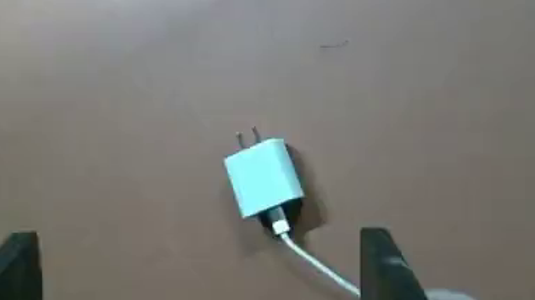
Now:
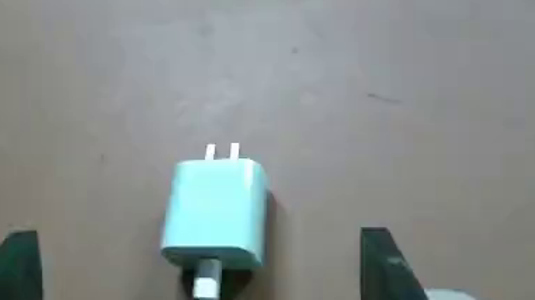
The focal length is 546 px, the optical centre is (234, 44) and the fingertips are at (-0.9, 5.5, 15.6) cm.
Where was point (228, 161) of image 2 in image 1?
[258, 146]
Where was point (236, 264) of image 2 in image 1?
[290, 203]
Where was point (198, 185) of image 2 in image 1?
[246, 169]
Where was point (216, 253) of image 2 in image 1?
[277, 206]
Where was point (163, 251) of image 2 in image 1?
[244, 219]
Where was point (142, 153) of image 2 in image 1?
[187, 147]
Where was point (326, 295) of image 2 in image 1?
[353, 193]
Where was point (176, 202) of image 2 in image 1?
[237, 185]
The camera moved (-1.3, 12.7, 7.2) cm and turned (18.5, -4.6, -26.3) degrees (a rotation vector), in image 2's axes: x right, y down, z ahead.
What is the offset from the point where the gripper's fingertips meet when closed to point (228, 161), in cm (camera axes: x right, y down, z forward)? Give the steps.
Match in image 1: (258, 146)
Lens distortion: small
Corrected for the turn = (258, 146) rotated by (-18.5, 4.6, 26.3) degrees = (209, 353)
Parallax in y = 353 − 161 = 192 px
Pixels from centre = 353 − 44 = 309 px
Depth = (focal length × move down − pixels from centre × move ahead) ÷ parallax = (546 × 12.7 − 309 × 7.2) ÷ 192 = (6934.2 − 2224.8) ÷ 192 = 4709.4 ÷ 192 = 24.5 cm
Right of the camera = (x − centre x) × depth ÷ focal length = (228 − 234) × 24.5 ÷ 546 = -0.3 cm
Down from the camera = (y − centre y) × depth ÷ focal length = (161 − 44) × 24.5 ÷ 546 = 5.2 cm
From the fingertips = (right, down, depth) − fingertips = (-0.3, 5.2, 24.5) − (-0.9, 5.5, 15.6) = (0.6, -0.3, 8.9) cm
Between the fingers? no
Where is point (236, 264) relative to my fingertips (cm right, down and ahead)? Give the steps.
Match in image 1: (290, 203)
Lens distortion: small
Corrected for the turn = (290, 203) rotated by (-18.5, 4.6, 26.3) degrees = (212, 440)
Parallax in y = 440 − 264 = 176 px
Pixels from centre = 440 − 44 = 396 px
Depth = (focal length × move down − pixels from centre × move ahead) ÷ parallax = (546 × 12.7 − 396 × 7.2) ÷ 176 = (6934.2 − 2851.2) ÷ 176 = 4083 ÷ 176 = 23.2 cm
Right of the camera = (x − centre x) × depth ÷ focal length = (236 − 234) × 23.2 ÷ 546 = 0.1 cm
Down from the camera = (y − centre y) × depth ÷ focal length = (264 − 44) × 23.2 ÷ 546 = 9.3 cm
From the fingertips = (right, down, depth) − fingertips = (0.1, 9.3, 23.2) − (-0.9, 5.5, 15.6) = (1.0, 3.8, 7.6) cm
Between the fingers? no
